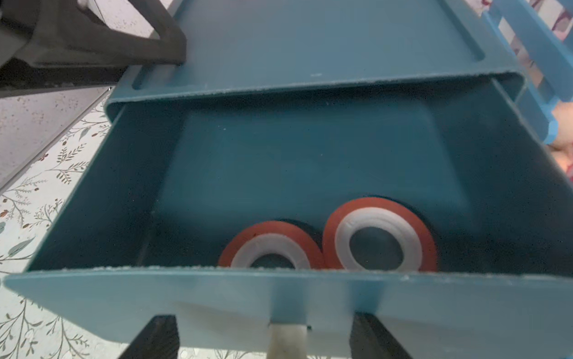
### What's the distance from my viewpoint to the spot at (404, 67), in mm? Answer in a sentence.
Looking through the camera, the spot at (404, 67) is about 139 mm away.

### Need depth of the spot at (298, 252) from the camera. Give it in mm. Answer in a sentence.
The spot at (298, 252) is at a depth of 150 mm.

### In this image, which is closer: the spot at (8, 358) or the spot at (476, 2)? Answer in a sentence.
Comparing the spot at (8, 358) and the spot at (476, 2), the smaller distance from the camera belongs to the spot at (8, 358).

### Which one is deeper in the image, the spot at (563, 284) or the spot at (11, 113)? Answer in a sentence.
Between the spot at (11, 113) and the spot at (563, 284), the one lying at greater depth is the spot at (11, 113).

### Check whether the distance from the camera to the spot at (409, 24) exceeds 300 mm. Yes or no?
no

